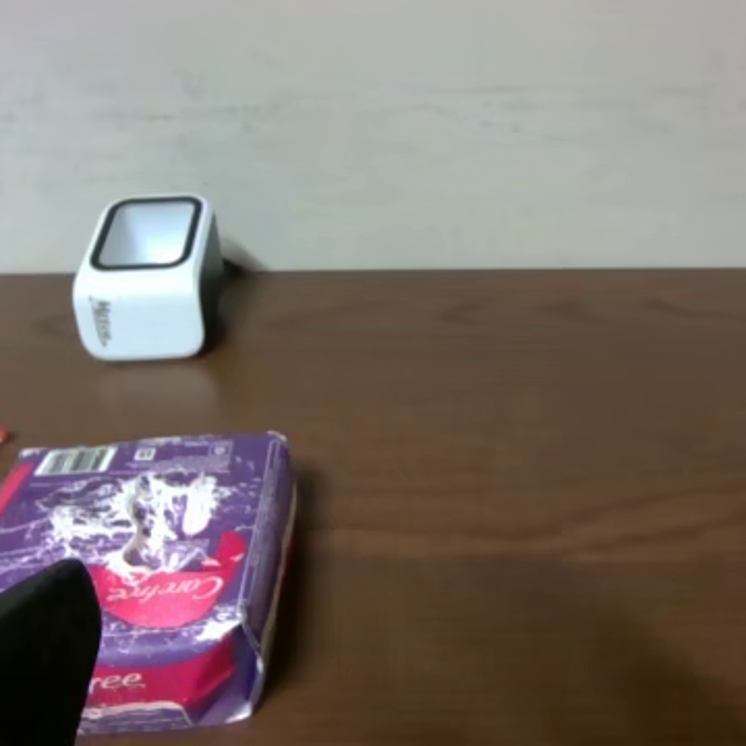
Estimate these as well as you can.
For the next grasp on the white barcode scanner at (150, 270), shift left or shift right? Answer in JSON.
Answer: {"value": "left"}
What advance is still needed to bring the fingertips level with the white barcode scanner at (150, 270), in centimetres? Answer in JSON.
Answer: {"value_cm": 37.5}
